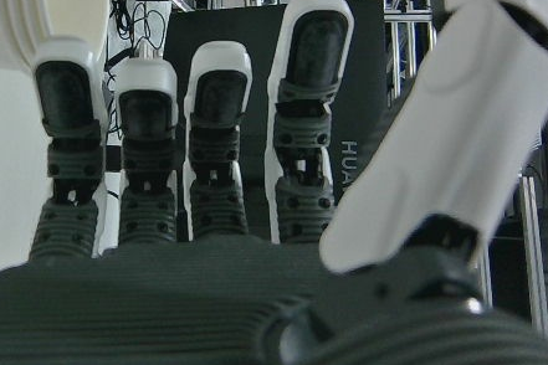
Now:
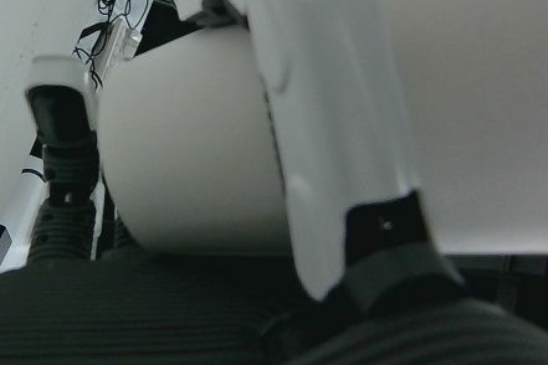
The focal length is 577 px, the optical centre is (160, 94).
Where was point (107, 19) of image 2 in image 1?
[131, 44]
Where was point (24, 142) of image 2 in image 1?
hidden
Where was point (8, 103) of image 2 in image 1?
hidden
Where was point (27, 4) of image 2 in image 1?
hidden
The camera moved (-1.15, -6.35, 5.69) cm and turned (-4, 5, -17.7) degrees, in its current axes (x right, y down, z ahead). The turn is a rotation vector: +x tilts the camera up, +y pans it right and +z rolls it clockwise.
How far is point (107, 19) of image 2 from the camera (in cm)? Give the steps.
Match in image 1: (131, 44)
Lens distortion: small
With the camera's turn undone = (131, 44) rotated by (4, -5, 17.7) degrees = (104, -11)
Parallax in y = -11 - 19 = -30 px
Pixels from centre = -11 - 94 = -105 px
Depth = (focal length * move down - pixels from centre * move ahead) / parallax = (577 * (-6.35) - (-105) * 5.69) / (-30) = (-3663.95 - (-597.45)) / (-30) = -3066.5 / (-30) = 102.2 cm
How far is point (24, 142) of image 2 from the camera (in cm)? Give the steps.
Match in image 1: hidden, so can't triangulate
Estimated depth: about 55.2 cm
